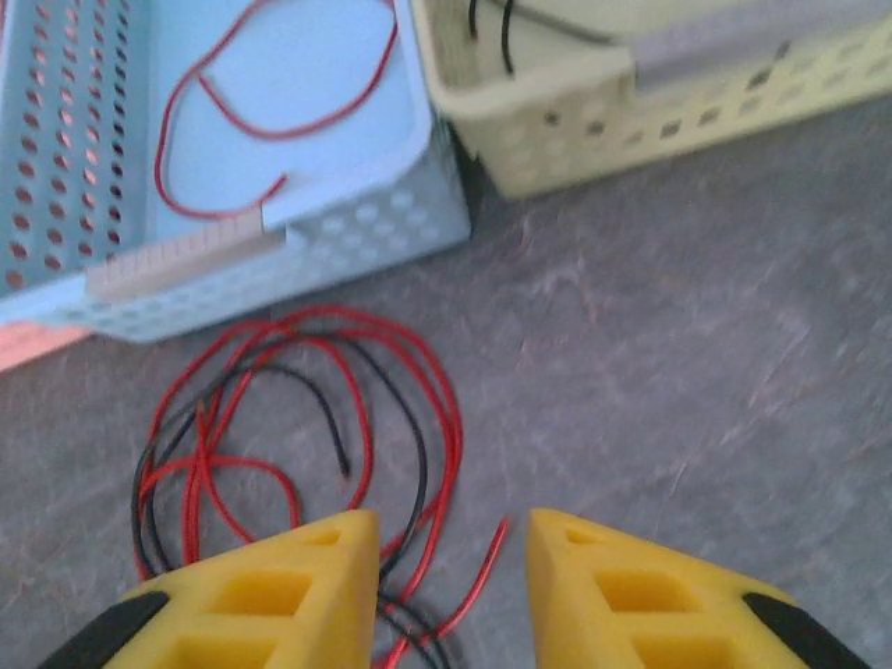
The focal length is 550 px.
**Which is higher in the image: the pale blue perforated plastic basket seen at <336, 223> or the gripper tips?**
In the image, the pale blue perforated plastic basket seen at <336, 223> appears higher than the gripper tips.

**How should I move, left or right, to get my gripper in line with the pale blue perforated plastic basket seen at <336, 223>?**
Going by the photo, left.

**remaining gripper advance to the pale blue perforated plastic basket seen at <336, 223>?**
About 5.3 in, forward only.

